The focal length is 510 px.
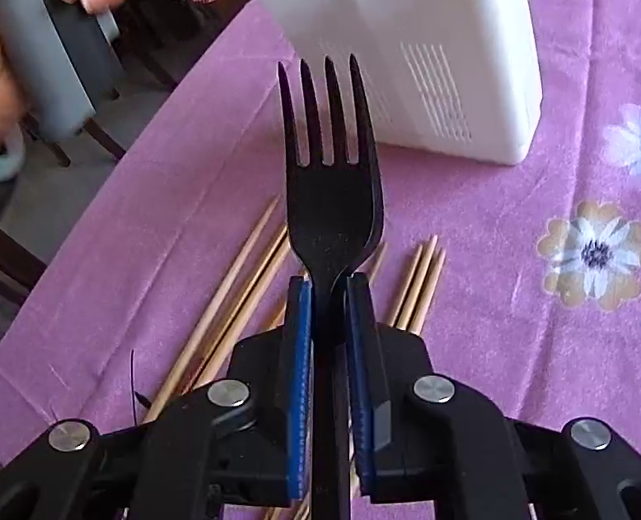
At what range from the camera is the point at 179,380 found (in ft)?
1.014

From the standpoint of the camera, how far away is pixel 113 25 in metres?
0.173

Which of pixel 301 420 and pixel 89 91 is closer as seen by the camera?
pixel 301 420

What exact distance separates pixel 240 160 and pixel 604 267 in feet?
0.913

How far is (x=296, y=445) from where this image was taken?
8.0 cm

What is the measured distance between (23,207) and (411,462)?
2.399 metres

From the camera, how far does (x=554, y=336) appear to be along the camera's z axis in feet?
0.750

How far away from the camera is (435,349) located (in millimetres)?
255

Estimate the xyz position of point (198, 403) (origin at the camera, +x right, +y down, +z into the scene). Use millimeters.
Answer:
(-20, 25, 82)

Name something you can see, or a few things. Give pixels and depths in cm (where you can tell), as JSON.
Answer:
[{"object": "table", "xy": [613, 412]}, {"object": "chopsticks", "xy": [242, 313], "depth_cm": 31.2}]

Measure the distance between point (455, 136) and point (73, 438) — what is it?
0.264 m

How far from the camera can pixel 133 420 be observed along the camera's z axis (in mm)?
308

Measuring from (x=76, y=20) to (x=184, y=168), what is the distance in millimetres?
266

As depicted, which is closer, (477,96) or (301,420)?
(301,420)

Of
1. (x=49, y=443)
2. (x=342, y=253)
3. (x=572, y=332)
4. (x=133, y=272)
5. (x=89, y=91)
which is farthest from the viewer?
(x=133, y=272)

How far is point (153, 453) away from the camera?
7.1 centimetres

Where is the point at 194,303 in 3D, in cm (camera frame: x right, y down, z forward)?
(-8.5, 3.1, 33.8)

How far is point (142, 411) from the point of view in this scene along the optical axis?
0.309m
